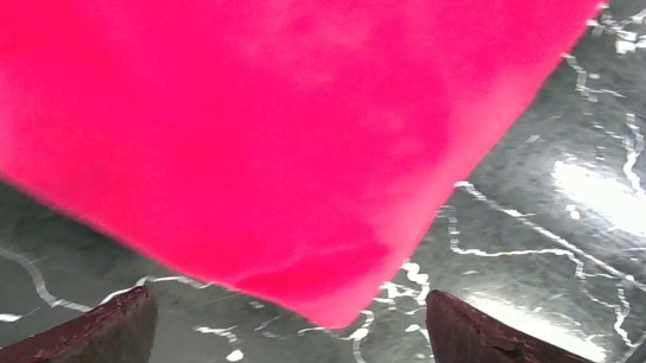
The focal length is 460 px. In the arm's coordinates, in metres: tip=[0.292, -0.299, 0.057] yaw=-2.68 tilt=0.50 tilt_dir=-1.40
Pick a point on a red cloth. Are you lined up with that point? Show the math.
Red cloth: at (267, 118)
Going straight down, the gripper lands at: (284, 268)
Offset right in the image ≈ -0.005 m
Offset up in the image ≈ 0.053 m
Image right, in the arm's axes = (cos(yaw), sin(yaw)) = (cos(-2.68), sin(-2.68)) = (-0.895, -0.445)
Image up, in the arm's axes = (-sin(yaw), cos(yaw)) = (0.445, -0.895)
Move = offset right × image right + offset up × image up = -0.005 × (-0.895, -0.445) + 0.053 × (0.445, -0.895) = (0.028, -0.045) m
Goal = tip + move = (0.292, -0.299) + (0.028, -0.045) = (0.320, -0.344) m
Length of the move = √(0.028² + (-0.045)²) = 0.053 m
Lined up (within 0.02 m)? 0.053 ≥ 0.02, so no
